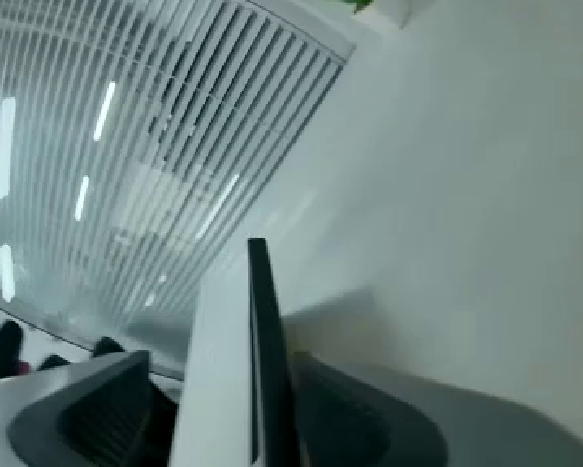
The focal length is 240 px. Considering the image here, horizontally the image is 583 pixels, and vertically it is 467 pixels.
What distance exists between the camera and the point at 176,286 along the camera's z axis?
1.834 feet

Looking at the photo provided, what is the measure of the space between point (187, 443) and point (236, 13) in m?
0.61

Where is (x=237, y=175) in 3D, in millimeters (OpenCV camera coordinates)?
(-95, -107, 438)

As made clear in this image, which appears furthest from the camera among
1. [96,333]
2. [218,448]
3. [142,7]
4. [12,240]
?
[96,333]

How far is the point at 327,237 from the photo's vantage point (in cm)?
23.3

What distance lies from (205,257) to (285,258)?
0.992 ft

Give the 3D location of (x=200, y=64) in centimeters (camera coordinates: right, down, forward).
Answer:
(-13.0, -27.6, 32.8)

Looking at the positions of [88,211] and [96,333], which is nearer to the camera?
[88,211]

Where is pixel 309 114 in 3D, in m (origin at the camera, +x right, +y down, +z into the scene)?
(0.037, -0.201, 0.404)

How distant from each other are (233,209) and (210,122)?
17.0 centimetres

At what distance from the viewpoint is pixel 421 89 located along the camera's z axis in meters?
0.20

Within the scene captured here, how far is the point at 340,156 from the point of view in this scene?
274 millimetres

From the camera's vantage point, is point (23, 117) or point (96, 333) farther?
point (96, 333)

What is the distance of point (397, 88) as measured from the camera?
22.5cm

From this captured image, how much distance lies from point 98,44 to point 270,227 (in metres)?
0.42

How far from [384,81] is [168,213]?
1.387ft

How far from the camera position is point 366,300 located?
0.16 m

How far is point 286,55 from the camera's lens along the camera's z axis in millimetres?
355

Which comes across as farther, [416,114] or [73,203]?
[73,203]

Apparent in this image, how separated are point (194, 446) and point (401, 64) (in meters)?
0.47

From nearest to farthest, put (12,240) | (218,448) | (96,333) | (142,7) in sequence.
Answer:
1. (218,448)
2. (142,7)
3. (12,240)
4. (96,333)

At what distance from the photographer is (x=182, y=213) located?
0.46m

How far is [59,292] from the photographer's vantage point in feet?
1.60
